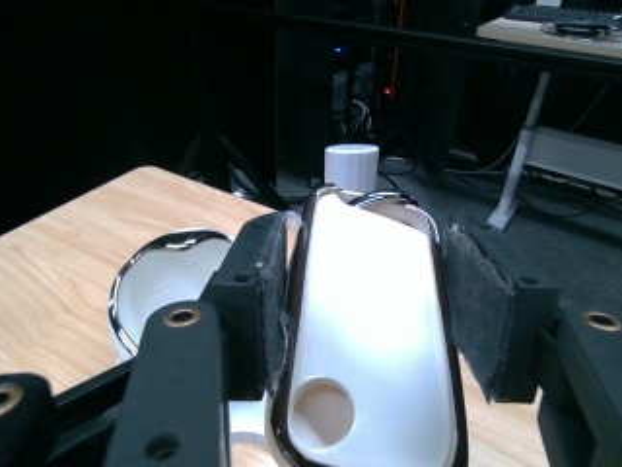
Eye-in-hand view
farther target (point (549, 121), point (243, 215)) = point (549, 121)
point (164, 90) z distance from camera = 137 cm
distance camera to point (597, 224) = 164 cm
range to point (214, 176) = 167 cm
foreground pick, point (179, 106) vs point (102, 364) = point (102, 364)
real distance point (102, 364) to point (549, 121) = 165 cm
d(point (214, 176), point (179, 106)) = 31 cm
